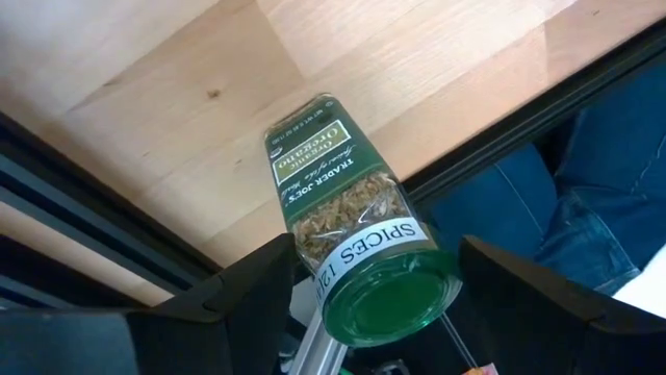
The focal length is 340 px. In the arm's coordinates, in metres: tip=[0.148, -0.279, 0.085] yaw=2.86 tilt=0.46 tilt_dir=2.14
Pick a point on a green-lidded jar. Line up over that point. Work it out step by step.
Green-lidded jar: at (387, 281)
Where the gripper would land: (367, 249)
Gap right in the picture ≈ -0.003 m
Gap up in the picture ≈ 0.005 m (measured parallel to the ground, though from here the point appears below the landing spot)
Picture right, in the arm's axes = (cos(yaw), sin(yaw)) = (cos(2.86), sin(2.86)) = (-0.961, 0.278)
Picture up, in the arm's axes = (-sin(yaw), cos(yaw)) = (-0.278, -0.961)
Move = gap right × picture right + gap up × picture up = -0.003 × (-0.961, 0.278) + 0.005 × (-0.278, -0.961) = (0.001, -0.006) m
Target = tip + move = (0.148, -0.279) + (0.001, -0.006) = (0.149, -0.285) m
Distance to move = √(0.001² + (-0.006)²) = 0.006 m
Lined up before the move (within 0.02 m)? 0.006 < 0.02, so yes
